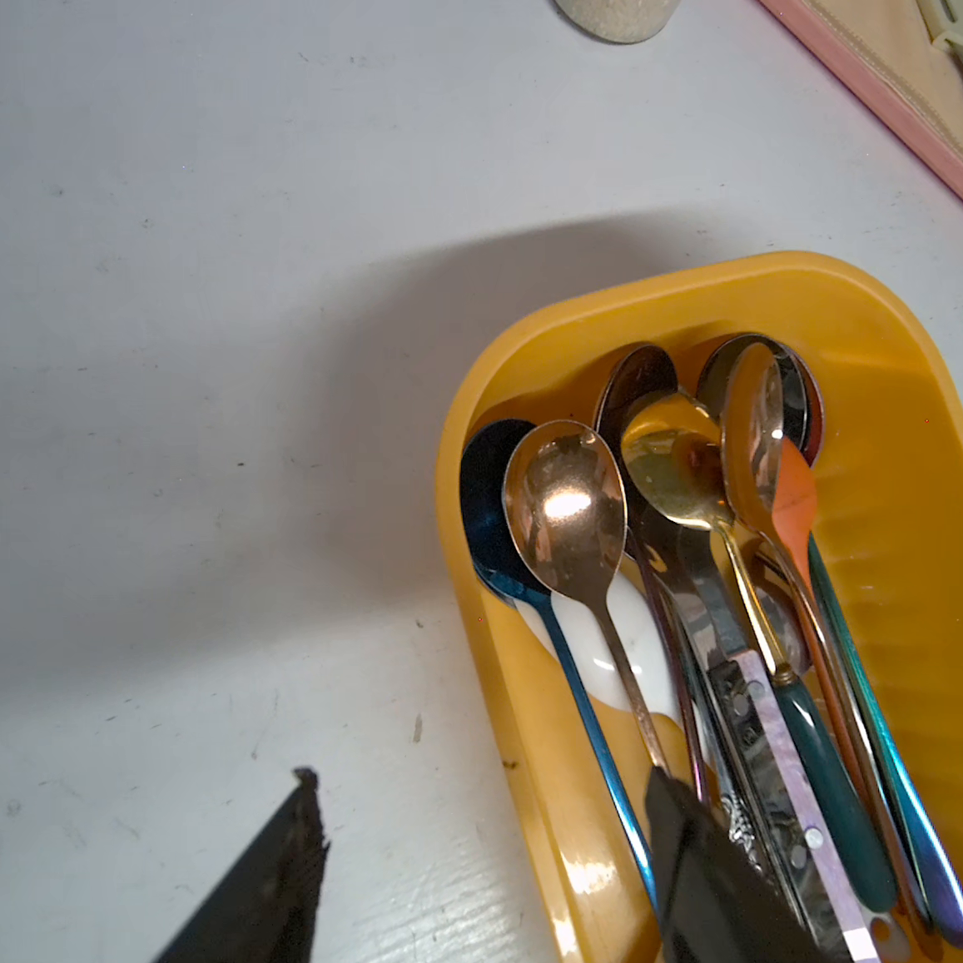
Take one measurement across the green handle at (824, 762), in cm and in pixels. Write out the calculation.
Real span ~ 7.9 cm
Edge pixels: (792, 682), (885, 911)
Span in pixels = sqrt((885 - 792)**2 + (911 - 682)**2) = 247 px
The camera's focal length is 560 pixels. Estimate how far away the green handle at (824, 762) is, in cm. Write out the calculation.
Depth = focal length * real span / span in pixels = 560 * 7.9 / 247 = 17.9 cm
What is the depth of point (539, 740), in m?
0.19
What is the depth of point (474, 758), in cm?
18.9
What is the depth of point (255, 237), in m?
0.20
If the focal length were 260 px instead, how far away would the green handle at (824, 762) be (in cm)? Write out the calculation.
Depth = focal length * real span / span in pixels = 260 * 7.9 / 247 = 8.3 cm
